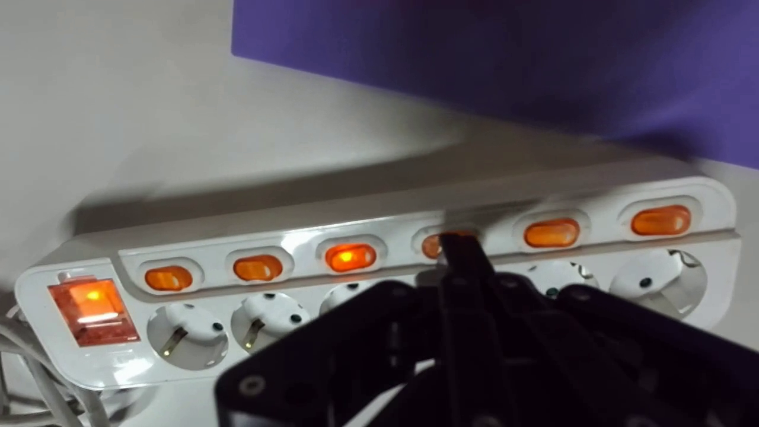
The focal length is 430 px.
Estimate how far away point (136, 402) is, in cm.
27.6
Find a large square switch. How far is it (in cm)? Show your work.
Location: (95, 311)
Edge pixels: (77, 277), (107, 344)
Span in the image = √((107 - 77)² + (344 - 277)²) = 73 px
Real span ≈ 3.5 cm
Depth = focal length × real span / span in the image = 430 × 3.5 / 73 = 20.6 cm
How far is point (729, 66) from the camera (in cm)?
18.6
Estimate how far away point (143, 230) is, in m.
0.20
